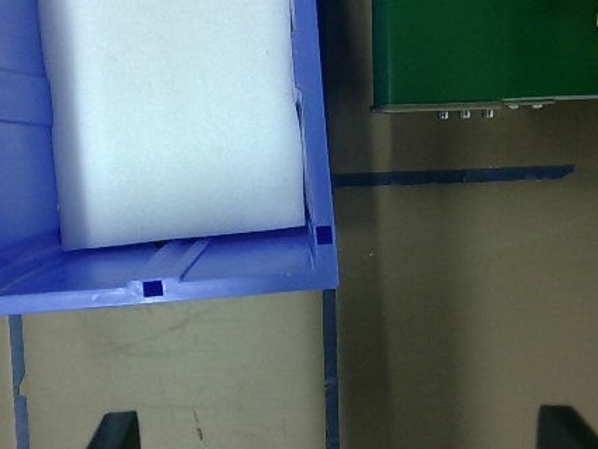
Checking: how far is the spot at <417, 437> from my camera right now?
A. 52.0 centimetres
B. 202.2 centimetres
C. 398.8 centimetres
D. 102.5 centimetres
A
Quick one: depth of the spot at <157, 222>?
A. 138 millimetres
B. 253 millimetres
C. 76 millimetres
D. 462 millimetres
D
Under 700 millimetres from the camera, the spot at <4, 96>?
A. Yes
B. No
A
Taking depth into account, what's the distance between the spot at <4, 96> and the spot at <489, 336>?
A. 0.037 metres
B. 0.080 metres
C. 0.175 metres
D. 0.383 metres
D
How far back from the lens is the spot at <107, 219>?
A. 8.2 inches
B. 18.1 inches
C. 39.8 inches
B
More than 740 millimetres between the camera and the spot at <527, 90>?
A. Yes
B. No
B
